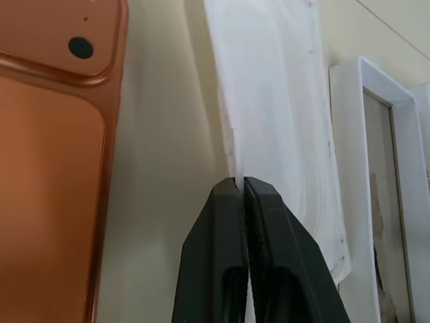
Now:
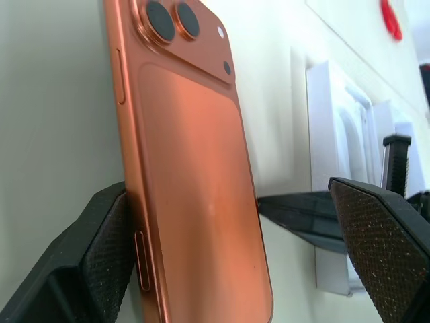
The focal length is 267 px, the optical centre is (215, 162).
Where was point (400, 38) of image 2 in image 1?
out of view
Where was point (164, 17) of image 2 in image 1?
out of view
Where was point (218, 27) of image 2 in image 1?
out of view
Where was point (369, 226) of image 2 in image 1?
on the gripper
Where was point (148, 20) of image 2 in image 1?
out of view
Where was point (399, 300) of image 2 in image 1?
on the gripper
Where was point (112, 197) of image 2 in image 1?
on the gripper
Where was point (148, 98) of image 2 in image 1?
out of view
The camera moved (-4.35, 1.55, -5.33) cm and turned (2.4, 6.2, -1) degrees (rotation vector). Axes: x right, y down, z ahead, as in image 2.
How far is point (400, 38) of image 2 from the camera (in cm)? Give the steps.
In image 1: out of view, so can't triangulate
Estimated depth ≈ 55.4 cm
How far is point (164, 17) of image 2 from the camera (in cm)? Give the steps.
In image 1: out of view, so can't triangulate
Estimated depth ≈ 9.5 cm
